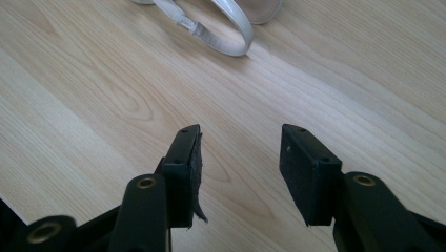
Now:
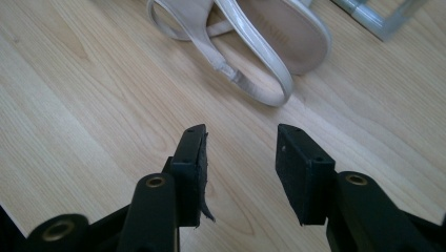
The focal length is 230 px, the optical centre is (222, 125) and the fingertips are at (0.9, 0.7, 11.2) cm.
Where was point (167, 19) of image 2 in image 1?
out of view
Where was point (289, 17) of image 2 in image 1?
out of view
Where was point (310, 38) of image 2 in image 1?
out of view
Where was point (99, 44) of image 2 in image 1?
[64, 17]
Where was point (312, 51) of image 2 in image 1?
out of view
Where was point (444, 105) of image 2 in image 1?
[406, 38]
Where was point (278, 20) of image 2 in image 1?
out of view
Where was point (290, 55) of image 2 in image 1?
[251, 4]
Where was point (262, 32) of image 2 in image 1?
out of view
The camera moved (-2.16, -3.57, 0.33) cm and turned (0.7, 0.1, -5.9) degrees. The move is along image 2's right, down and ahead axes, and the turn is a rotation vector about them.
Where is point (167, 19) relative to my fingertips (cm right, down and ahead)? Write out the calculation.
Same point in image 1: out of view, so can't triangulate
Estimated depth ~ 19.9 cm
Right of the camera = (x - centre x) * depth / focal length = (167 - 222) * 19.9 / 230 = -4.8 cm
Down from the camera = (y - centre y) * depth / focal length = (19 - 125) * 19.9 / 230 = -9.2 cm
From the fingertips = (right, down, depth) - fingertips = (-4.8, -9.2, 19.9) - (0.9, 0.7, 11.2) = (-5.7, -9.9, 8.7) cm
Between the fingers? no
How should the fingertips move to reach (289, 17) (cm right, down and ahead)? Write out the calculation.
Same point in image 1: out of view, so can't triangulate
Estimated depth ~ 14.8 cm
Right of the camera ~ 4.4 cm
Down from the camera ~ -7.1 cm
From the fingertips = (right, down, depth) - fingertips = (4.4, -7.1, 14.8) - (0.9, 0.7, 11.2) = (3.5, -7.8, 3.6) cm
Between the fingers? no
